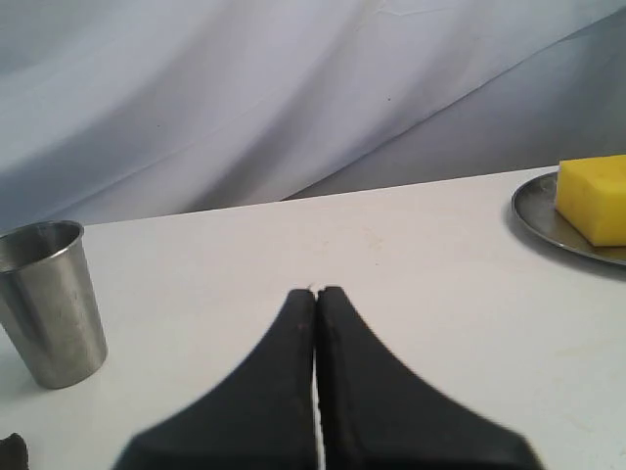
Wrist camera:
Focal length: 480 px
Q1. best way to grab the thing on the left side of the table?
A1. Pinch the rim from above, gently

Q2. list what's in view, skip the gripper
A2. metal cup, yellow block, dark round plate, pale table, light grey fabric backdrop

Q3. What's the camera's distance to pixel (85, 239)?
A3. 0.664 m

Q4. From where this photo was taken, how far away is the steel cup seen at (54, 300)?
A4. 0.360 m

Q5. Which is nearer to the camera, would you say: the sponge seen at (597, 196) or pixel (60, 22)?
A5. the sponge seen at (597, 196)

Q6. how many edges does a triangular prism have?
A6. A triangular prism has nine edges.

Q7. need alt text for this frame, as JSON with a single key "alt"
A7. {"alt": "Wrist camera view of a pale table with a metal cup on the left and a yellow block on a dark plate on the right"}

Q8. how far apart the sponge seen at (597, 196) and the steel cup seen at (54, 300)
A8. 0.486 m

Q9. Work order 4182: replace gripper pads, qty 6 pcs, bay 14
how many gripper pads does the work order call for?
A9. 6 pcs

